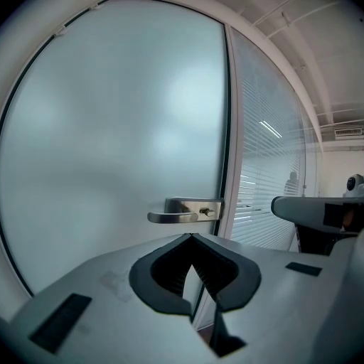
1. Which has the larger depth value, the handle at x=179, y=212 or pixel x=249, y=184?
pixel x=249, y=184
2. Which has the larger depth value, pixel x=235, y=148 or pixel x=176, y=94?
pixel x=235, y=148
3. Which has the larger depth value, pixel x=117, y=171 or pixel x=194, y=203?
pixel x=194, y=203
